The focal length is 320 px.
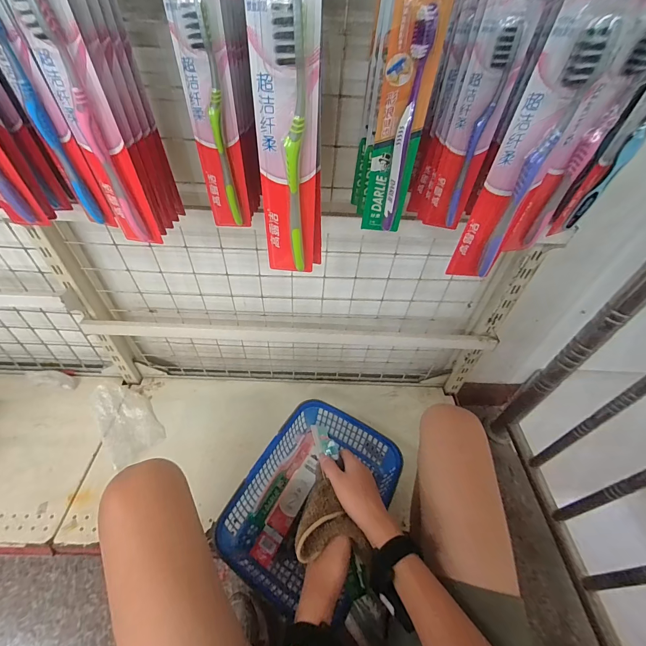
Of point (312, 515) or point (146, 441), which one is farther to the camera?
point (146, 441)

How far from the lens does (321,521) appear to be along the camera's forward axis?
425 mm

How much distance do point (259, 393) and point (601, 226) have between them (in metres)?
0.862

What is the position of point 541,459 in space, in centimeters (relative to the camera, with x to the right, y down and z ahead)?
(54.5, 33.8, 82.6)

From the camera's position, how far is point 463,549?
403mm

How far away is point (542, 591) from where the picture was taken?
78.3 cm

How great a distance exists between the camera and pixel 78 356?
0.847 meters

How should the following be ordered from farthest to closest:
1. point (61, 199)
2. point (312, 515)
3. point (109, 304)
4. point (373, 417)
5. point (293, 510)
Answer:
1. point (373, 417)
2. point (109, 304)
3. point (293, 510)
4. point (312, 515)
5. point (61, 199)

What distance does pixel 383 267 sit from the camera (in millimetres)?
651

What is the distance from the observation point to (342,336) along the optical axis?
703mm

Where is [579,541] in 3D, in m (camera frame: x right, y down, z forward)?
(1.362, 1.159, 1.784)

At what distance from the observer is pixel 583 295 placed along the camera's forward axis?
741mm

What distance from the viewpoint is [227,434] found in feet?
2.663

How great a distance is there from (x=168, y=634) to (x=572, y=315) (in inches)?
37.74

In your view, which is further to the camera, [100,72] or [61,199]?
[61,199]

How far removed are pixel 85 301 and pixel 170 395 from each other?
1.060 feet

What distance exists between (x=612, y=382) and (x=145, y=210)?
107.9 cm

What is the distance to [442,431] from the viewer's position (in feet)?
1.667

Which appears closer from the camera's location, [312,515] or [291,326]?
[312,515]

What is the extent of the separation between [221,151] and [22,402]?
0.938m

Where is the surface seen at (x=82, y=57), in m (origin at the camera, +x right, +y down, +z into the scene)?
(-0.163, -0.180, 0.202)

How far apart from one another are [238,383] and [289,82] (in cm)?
81.0

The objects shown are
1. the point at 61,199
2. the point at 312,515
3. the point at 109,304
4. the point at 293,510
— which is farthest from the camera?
the point at 109,304
